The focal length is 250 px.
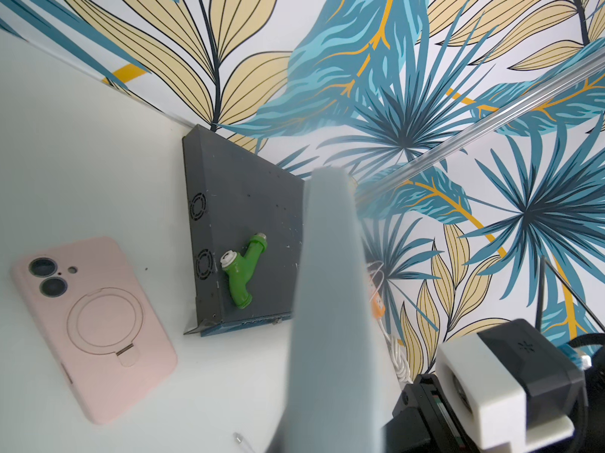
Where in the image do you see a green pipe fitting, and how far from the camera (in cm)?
(243,270), 33.0 cm

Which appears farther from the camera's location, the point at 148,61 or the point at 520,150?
the point at 520,150

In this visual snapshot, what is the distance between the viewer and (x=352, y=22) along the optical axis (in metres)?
0.388

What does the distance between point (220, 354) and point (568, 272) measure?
744 millimetres

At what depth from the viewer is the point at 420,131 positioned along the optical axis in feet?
2.176

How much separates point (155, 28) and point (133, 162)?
163mm

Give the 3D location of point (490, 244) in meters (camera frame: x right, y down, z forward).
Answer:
(0.504, 0.046, 0.634)

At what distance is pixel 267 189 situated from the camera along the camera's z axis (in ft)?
1.585

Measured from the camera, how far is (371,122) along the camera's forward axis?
1.933 feet

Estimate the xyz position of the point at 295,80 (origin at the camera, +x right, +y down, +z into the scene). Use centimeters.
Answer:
(-1.1, -24.2, 45.0)

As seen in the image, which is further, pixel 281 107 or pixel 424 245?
pixel 424 245

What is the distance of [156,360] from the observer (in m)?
0.270

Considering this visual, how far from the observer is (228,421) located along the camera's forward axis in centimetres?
30.6

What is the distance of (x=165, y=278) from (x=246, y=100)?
31.1cm

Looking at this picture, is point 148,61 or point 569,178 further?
point 569,178

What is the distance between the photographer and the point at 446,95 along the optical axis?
1.871ft

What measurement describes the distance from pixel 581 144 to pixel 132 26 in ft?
2.988

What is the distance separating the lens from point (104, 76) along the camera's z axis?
0.380m
